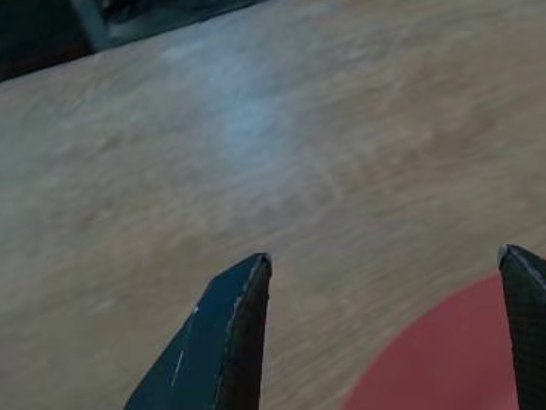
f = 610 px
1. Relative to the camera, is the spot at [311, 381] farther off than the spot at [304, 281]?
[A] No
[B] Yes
[A] No
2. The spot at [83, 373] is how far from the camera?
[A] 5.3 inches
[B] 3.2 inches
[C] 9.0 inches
[C] 9.0 inches
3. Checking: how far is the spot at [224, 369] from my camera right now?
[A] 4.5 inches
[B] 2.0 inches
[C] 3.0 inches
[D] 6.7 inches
[C] 3.0 inches
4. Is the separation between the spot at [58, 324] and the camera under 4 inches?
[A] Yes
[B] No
[B] No
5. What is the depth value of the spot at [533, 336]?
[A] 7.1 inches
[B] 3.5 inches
[B] 3.5 inches
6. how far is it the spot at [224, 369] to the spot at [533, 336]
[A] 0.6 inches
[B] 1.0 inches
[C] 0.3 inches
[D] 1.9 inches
[D] 1.9 inches
